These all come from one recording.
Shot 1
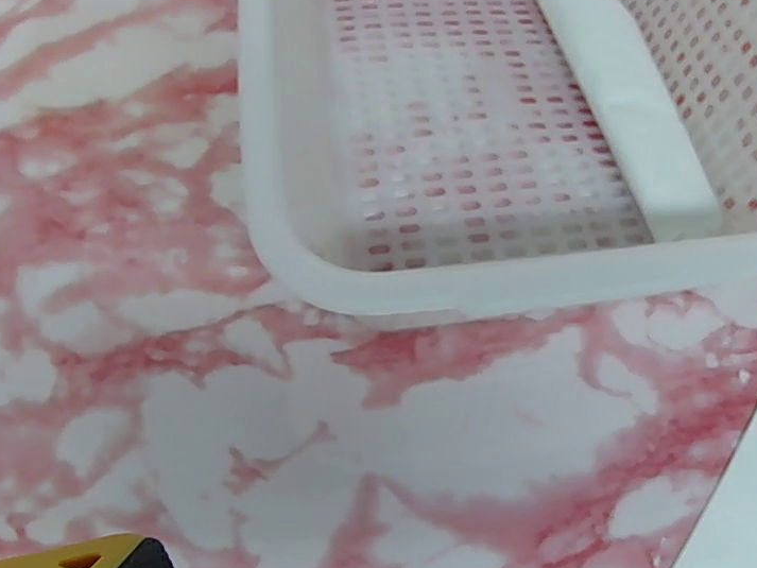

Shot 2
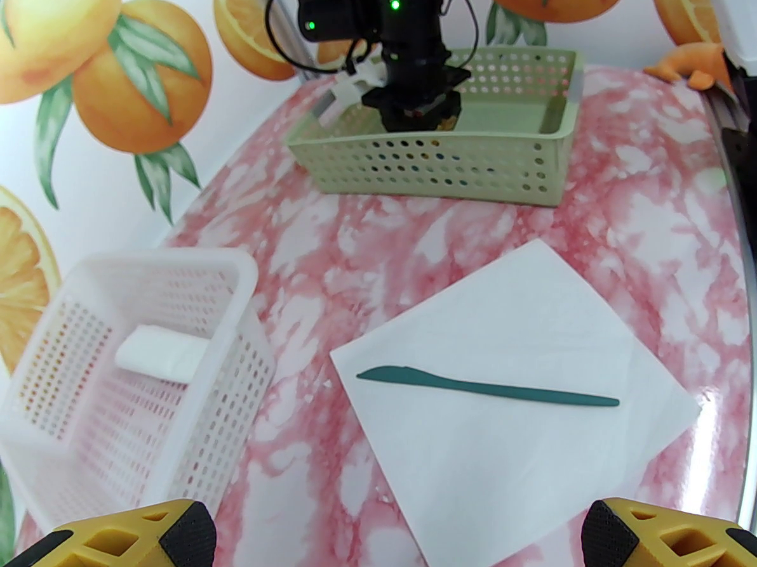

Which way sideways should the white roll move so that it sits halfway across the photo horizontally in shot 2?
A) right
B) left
A)
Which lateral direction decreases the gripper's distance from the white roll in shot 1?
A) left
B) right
B)
